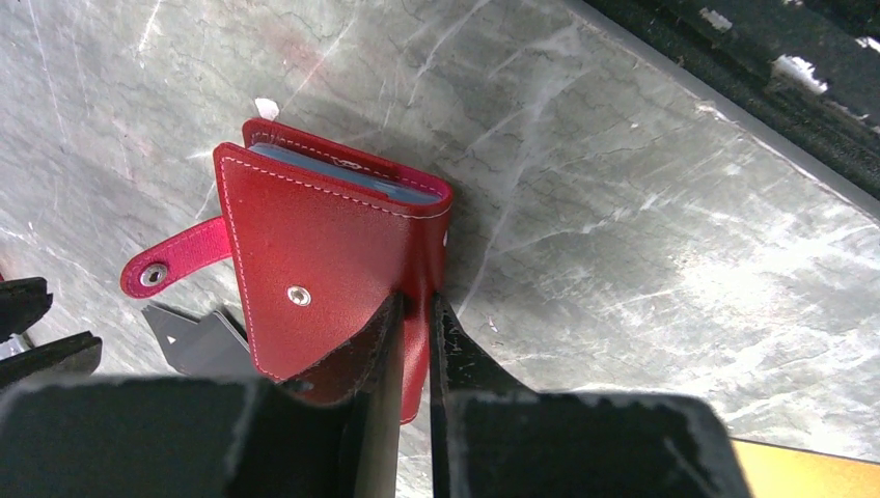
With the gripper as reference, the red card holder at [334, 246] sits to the left.
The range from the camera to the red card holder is 13.8 cm.
